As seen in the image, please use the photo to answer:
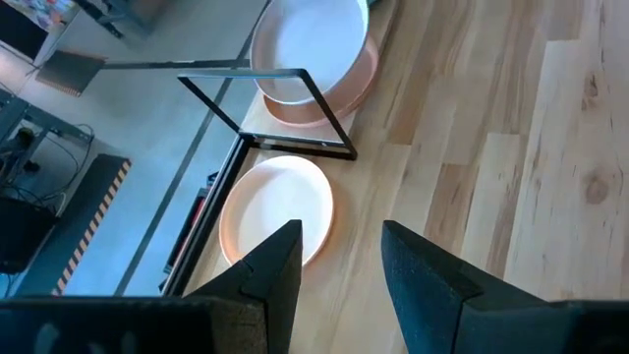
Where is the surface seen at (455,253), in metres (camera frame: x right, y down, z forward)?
(0.156, 0.083, 0.356)

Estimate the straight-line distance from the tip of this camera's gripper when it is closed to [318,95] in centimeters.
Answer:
26.1

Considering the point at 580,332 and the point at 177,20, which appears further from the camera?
the point at 177,20

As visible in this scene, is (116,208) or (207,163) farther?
(116,208)

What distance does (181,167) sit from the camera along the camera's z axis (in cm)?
207.5

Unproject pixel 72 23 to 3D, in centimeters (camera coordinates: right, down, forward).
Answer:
(-306.3, -196.2, 394.6)

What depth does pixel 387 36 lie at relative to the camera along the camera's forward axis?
0.542 m

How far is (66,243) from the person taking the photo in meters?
2.275

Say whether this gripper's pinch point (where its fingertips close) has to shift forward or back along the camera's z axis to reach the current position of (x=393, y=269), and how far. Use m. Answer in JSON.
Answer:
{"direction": "back", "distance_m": 0.017}

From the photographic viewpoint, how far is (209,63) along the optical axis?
2.504 m

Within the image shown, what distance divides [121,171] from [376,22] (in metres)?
2.448

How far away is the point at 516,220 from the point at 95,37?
4783mm

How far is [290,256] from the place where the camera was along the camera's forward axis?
0.080 metres

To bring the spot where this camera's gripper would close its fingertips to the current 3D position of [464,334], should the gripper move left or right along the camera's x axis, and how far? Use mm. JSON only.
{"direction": "right", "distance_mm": 17}

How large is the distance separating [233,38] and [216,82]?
444 millimetres

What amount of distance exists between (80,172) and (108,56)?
1532 mm

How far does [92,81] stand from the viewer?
10.921ft

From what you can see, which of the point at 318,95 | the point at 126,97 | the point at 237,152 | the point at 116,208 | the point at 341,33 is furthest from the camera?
the point at 126,97

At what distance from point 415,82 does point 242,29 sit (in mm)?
2404

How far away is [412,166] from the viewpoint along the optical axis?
1.388 ft

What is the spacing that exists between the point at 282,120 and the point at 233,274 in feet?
1.379

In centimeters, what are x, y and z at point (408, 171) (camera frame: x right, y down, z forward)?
(12.2, -1.1, 42.2)

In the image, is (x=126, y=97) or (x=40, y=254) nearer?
(x=40, y=254)

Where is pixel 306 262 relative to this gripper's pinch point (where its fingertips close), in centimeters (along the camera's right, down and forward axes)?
(-2.4, 8.8, 30.4)

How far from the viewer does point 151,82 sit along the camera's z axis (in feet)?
9.115

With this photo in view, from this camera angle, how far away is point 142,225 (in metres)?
1.993

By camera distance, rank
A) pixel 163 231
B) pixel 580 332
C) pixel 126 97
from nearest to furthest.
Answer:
pixel 580 332 → pixel 163 231 → pixel 126 97
